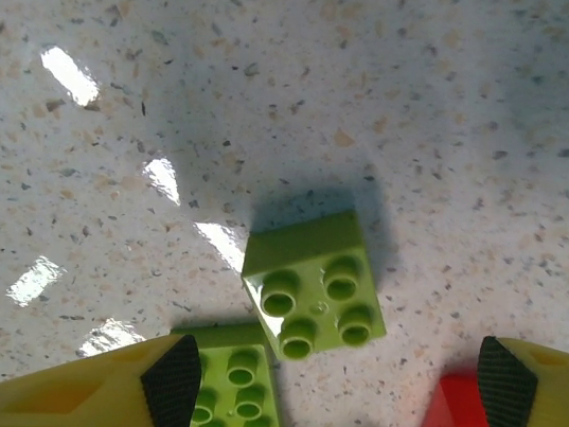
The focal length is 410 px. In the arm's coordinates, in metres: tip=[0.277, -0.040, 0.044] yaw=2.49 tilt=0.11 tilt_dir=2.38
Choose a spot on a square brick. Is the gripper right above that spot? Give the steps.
Square brick: pixel (312, 297)
Where the gripper would land: (332, 310)
Gap right in the image ≈ -0.006 m
Gap up in the image ≈ 0.004 m
Image right, in the arm's axes = (cos(yaw), sin(yaw)) = (cos(2.49), sin(2.49)) = (-0.795, 0.606)
Image up, in the arm's axes = (-sin(yaw), cos(yaw)) = (-0.606, -0.795)
Move = gap right · image right + gap up · image up = -0.006 · (-0.795, 0.606) + 0.004 · (-0.606, -0.795) = (0.002, -0.007) m
New position = tip + move = (0.277, -0.040) + (0.002, -0.007) = (0.279, -0.047) m
Distance to move = √(0.002² + (-0.007)²) = 0.007 m
Lined up (within 0.02 m)? 0.007 < 0.02, so yes
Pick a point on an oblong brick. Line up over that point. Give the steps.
Oblong brick: pixel (233, 398)
Where the gripper would land: (332, 310)
Gap right in the image ≈ -0.032 m
Gap up in the image ≈ -0.045 m
Image right, in the arm's axes = (cos(yaw), sin(yaw)) = (cos(2.49), sin(2.49)) = (-0.795, 0.606)
Image up, in the arm's axes = (-sin(yaw), cos(yaw)) = (-0.606, -0.795)
Move = gap right · image right + gap up · image up = -0.032 · (-0.795, 0.606) + (-0.045) · (-0.606, -0.795) = (0.053, 0.016) m
New position = tip + move = (0.277, -0.040) + (0.053, 0.016) = (0.330, -0.024) m
Distance to move = √(0.053² + 0.016²) = 0.055 m
Lined up before moving (within 0.02 m)? 0.055 ≥ 0.02, so no
